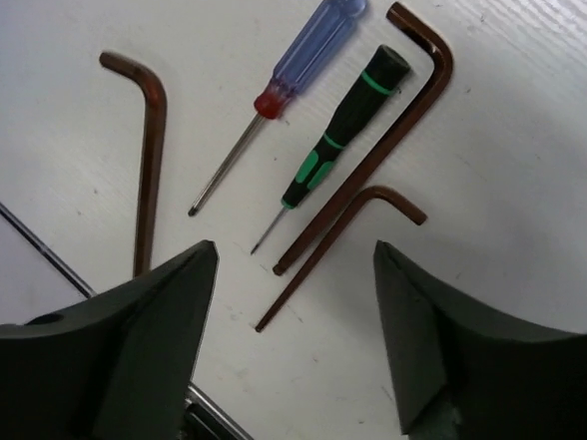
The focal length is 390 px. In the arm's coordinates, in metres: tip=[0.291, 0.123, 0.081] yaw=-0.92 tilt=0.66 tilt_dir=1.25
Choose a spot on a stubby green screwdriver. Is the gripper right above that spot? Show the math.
Stubby green screwdriver: pixel (378, 80)
Going straight down, the gripper lands at: (350, 198)
Error right in the image ≈ 0.014 m
Error up in the image ≈ 0.060 m
Image right, in the arm's axes = (cos(yaw), sin(yaw)) = (cos(-0.92), sin(-0.92)) = (0.606, -0.796)
Image up, in the arm's axes = (-sin(yaw), cos(yaw)) = (0.796, 0.606)
Move = error right · image right + error up · image up = 0.014 · (0.606, -0.796) + 0.060 · (0.796, 0.606) = (0.056, 0.025) m
Target = tip + move = (0.291, 0.123) + (0.056, 0.025) = (0.347, 0.148) m
Length of the move = √(0.056² + 0.025²) = 0.061 m
Lined up (within 0.02 m)? 0.061 ≥ 0.02, so no
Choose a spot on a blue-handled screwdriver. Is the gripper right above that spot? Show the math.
Blue-handled screwdriver: pixel (329, 26)
Going straight down, the gripper lands at: (350, 198)
Error right in the image ≈ -0.010 m
Error up in the image ≈ 0.082 m
Image right, in the arm's axes = (cos(yaw), sin(yaw)) = (cos(-0.92), sin(-0.92)) = (0.606, -0.796)
Image up, in the arm's axes = (-sin(yaw), cos(yaw)) = (0.796, 0.606)
Move = error right · image right + error up · image up = -0.010 · (0.606, -0.796) + 0.082 · (0.796, 0.606) = (0.059, 0.058) m
Target = tip + move = (0.291, 0.123) + (0.059, 0.058) = (0.350, 0.181) m
Length of the move = √(0.059² + 0.058²) = 0.083 m
Lined up (within 0.02 m)? 0.083 ≥ 0.02, so no
